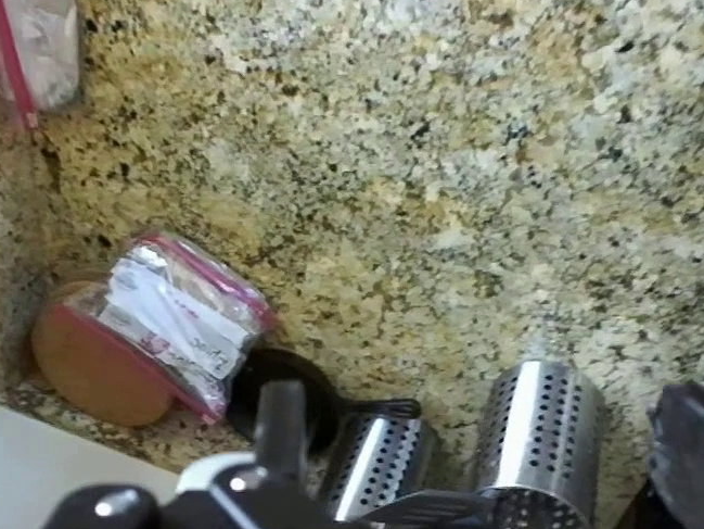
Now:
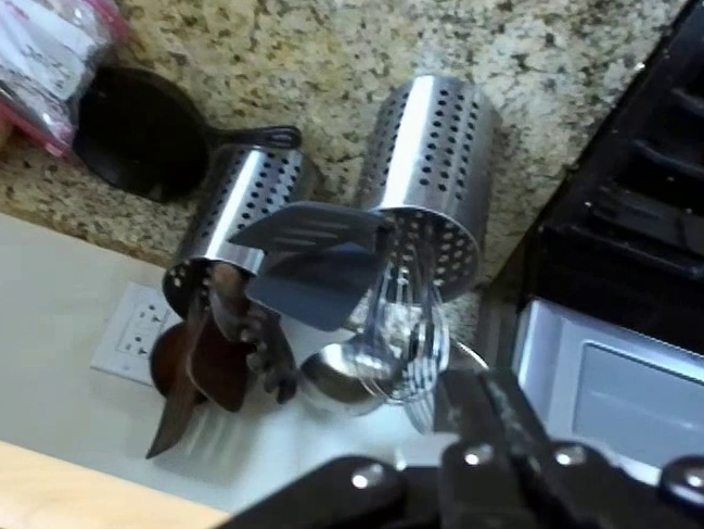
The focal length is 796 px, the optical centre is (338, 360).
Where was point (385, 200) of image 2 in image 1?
[499, 479]
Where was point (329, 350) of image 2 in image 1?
out of view
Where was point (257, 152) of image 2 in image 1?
[381, 420]
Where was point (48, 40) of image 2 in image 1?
[211, 333]
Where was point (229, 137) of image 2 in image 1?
[356, 407]
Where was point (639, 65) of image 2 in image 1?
out of view
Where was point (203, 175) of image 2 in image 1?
[333, 437]
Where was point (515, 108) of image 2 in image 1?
[616, 388]
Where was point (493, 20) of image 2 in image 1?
[589, 319]
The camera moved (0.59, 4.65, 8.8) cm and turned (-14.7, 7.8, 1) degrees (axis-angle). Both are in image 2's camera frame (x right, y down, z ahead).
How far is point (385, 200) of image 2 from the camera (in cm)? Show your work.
Match in image 1: (499, 479)
Lens distortion: small
Corrected for the turn = (499, 479) rotated by (14.7, -7.8, -1) degrees = (388, 271)
Shift in y = 271 − 200 = 71 px
Pixels from centre = 271 − 360 = -89 px
Depth = (focal length × move down − pixels from centre × move ahead) ÷ shift = (796 × 4.65 − (-89) × 8.8) ÷ 71 = (3701.4 − (-783.2)) ÷ 71 = 4484.6 ÷ 71 = 63.2 cm
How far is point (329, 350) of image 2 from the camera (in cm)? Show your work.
Match in image 1: out of view, so can't triangulate
Depth ≈ 70.3 cm
